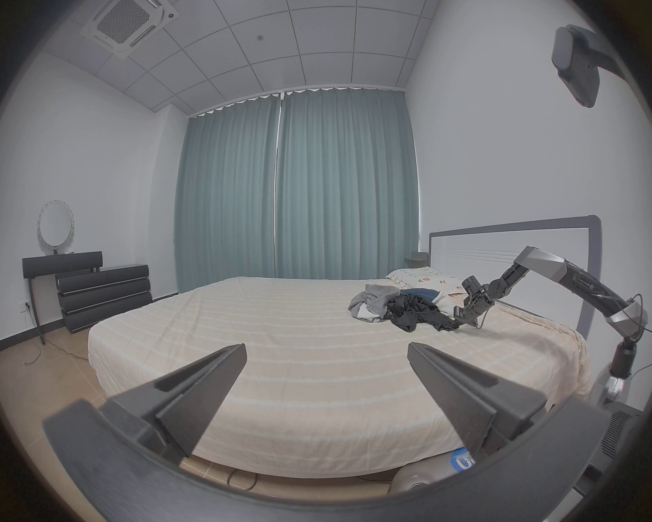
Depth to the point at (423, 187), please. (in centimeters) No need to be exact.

171 centimeters

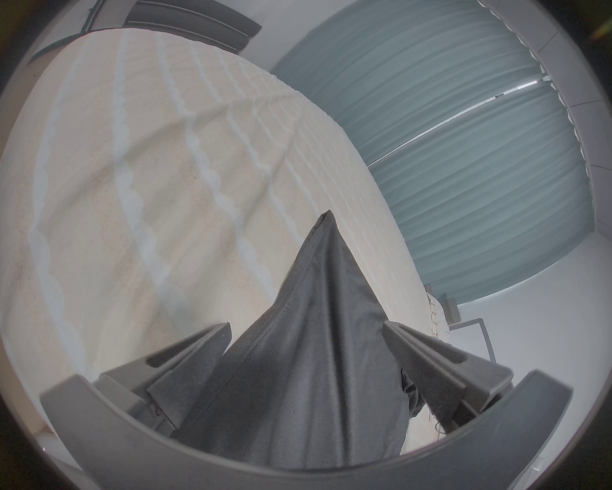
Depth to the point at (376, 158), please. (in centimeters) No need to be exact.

128 centimeters

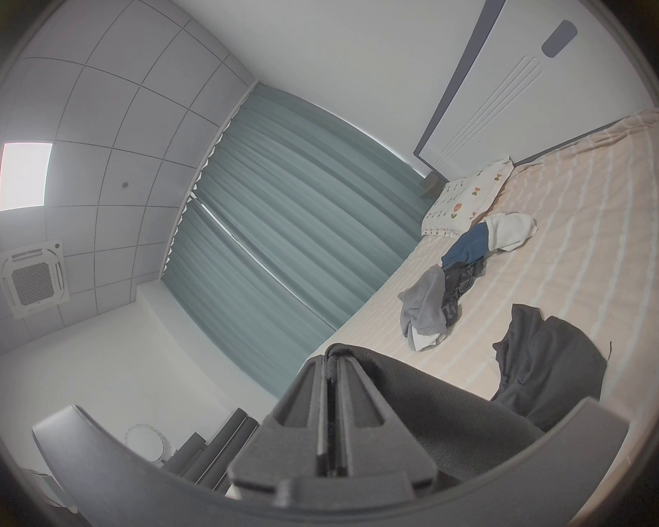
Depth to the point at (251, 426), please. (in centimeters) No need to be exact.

179 centimeters

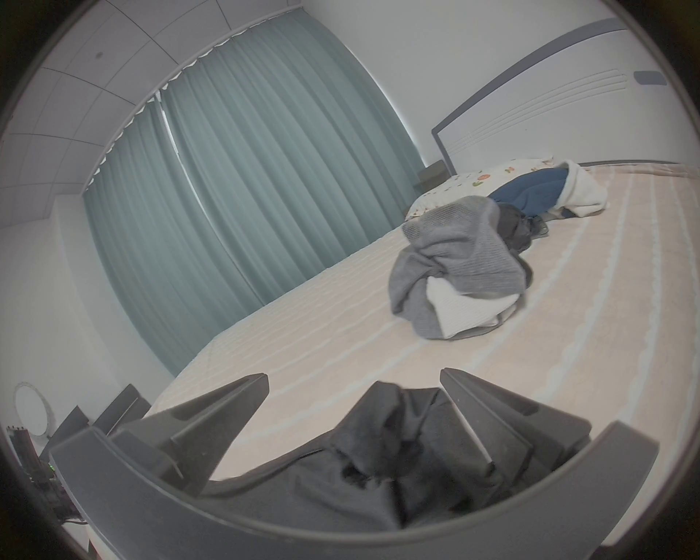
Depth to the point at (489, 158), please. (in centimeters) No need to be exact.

71 centimeters

